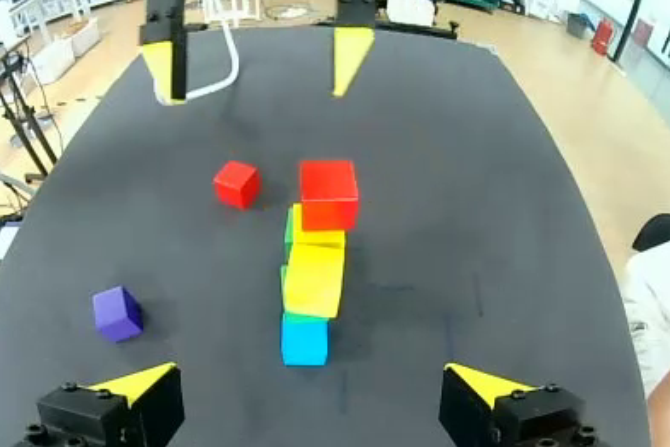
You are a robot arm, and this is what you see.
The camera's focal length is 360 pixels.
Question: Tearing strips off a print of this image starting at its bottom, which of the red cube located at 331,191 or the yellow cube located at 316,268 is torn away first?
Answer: the yellow cube

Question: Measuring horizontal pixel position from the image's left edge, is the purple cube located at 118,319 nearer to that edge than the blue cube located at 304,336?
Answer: yes

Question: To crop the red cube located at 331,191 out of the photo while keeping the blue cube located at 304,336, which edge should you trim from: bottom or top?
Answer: top

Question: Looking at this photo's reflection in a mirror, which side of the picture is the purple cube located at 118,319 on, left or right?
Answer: right

